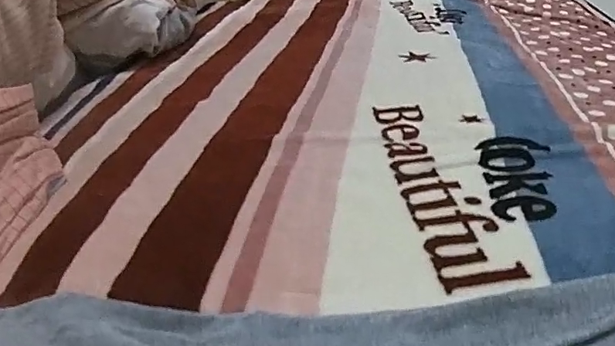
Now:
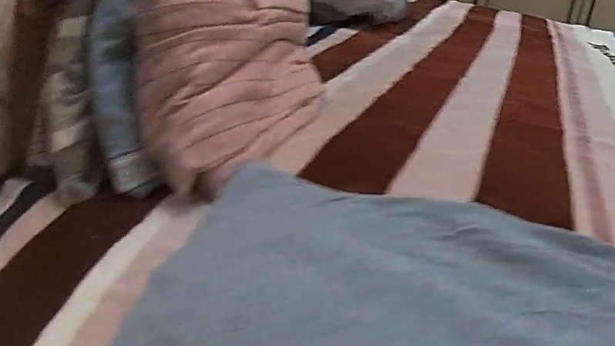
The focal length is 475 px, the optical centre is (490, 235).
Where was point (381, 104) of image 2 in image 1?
[102, 168]
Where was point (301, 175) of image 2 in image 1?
[7, 290]
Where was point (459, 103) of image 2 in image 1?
[176, 139]
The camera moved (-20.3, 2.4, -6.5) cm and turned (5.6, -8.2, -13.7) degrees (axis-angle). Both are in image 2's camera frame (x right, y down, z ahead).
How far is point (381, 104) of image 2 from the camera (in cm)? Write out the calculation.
In image 1: (102, 168)
Lens distortion: too large to triangulate
Depth by eye ≈ 49.0 cm
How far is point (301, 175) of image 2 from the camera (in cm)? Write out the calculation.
In image 1: (7, 290)
Lens distortion: too large to triangulate
Depth by eye ≈ 33.4 cm
